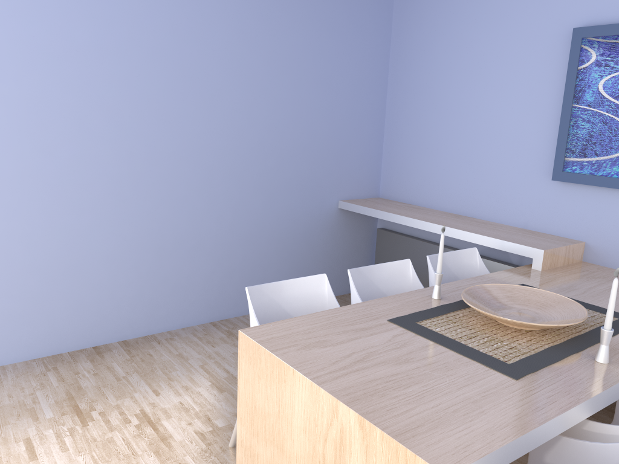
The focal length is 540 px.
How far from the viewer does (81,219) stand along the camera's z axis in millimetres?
3259

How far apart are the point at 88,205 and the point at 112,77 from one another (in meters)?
0.78

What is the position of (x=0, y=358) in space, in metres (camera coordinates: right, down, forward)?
(-1.81, 0.74, 3.15)

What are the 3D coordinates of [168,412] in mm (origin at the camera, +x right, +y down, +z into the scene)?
(-726, 928, 2757)

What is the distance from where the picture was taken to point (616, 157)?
9.95 feet

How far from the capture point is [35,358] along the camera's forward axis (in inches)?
129

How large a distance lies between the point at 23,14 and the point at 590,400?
317 centimetres

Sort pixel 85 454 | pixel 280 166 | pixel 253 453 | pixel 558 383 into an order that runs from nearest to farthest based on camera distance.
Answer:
pixel 558 383 → pixel 253 453 → pixel 85 454 → pixel 280 166

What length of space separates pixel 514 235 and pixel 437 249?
2.73ft

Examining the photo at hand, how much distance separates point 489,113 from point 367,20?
1.27 metres

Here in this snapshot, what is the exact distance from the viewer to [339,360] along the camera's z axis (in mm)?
1822

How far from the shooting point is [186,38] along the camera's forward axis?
3.42 meters

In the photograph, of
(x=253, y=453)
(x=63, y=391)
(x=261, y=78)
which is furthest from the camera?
(x=261, y=78)

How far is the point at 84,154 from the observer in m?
3.19

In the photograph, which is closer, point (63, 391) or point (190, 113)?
point (63, 391)

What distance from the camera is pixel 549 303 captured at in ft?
7.68

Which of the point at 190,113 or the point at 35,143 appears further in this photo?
the point at 190,113

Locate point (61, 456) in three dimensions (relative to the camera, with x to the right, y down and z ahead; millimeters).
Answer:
(-1097, 995, 2375)

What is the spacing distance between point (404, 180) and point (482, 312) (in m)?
2.44

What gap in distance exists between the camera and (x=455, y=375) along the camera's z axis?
1.75m

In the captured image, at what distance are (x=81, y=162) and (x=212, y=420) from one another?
1.69m

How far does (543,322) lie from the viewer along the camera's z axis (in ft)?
7.22

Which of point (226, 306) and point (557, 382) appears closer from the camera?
point (557, 382)
